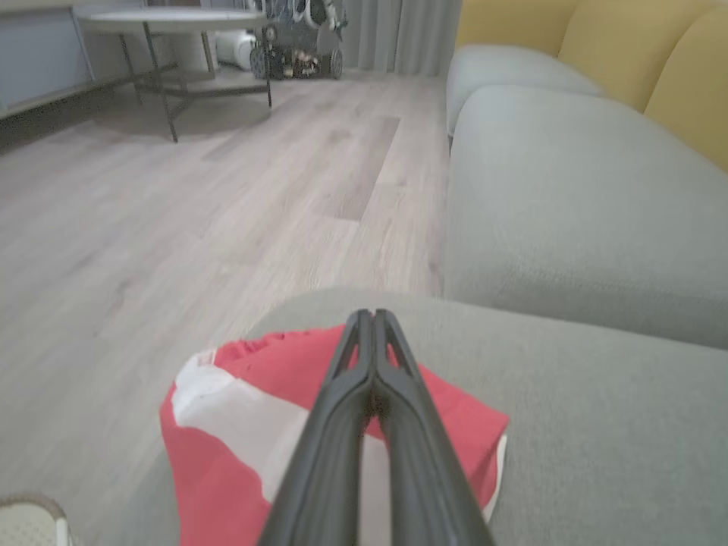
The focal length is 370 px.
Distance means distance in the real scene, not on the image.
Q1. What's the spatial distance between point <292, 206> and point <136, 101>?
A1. They're about 1.68 meters apart.

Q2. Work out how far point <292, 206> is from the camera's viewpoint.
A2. 1.27 meters or so.

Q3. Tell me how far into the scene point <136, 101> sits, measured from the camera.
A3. It's about 2.24 meters away.

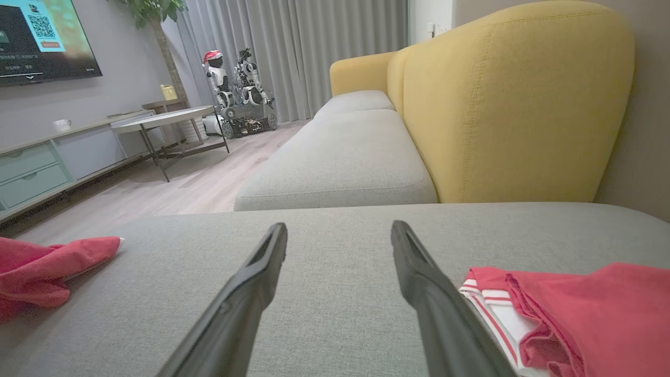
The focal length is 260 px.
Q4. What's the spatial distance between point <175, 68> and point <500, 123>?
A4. They're about 3.78 meters apart.

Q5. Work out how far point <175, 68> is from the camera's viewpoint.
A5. 3.08 meters or so.

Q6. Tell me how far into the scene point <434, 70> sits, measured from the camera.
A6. It's about 0.71 meters away.

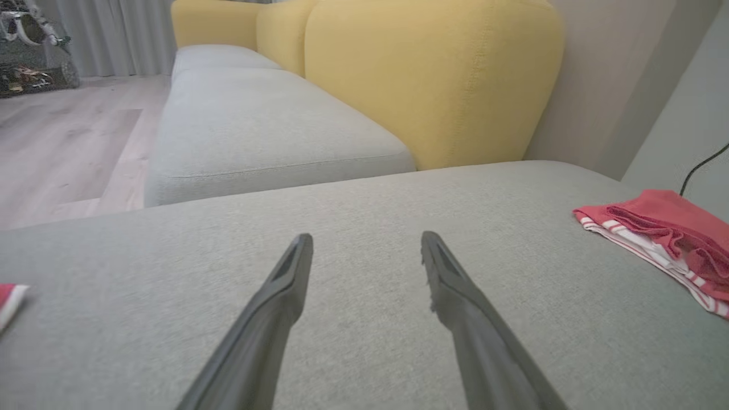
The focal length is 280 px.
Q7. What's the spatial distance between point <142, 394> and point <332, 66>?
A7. They're about 1.20 meters apart.

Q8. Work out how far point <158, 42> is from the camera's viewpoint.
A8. 2.75 meters or so.

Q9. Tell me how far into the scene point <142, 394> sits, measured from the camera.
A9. It's about 0.16 meters away.

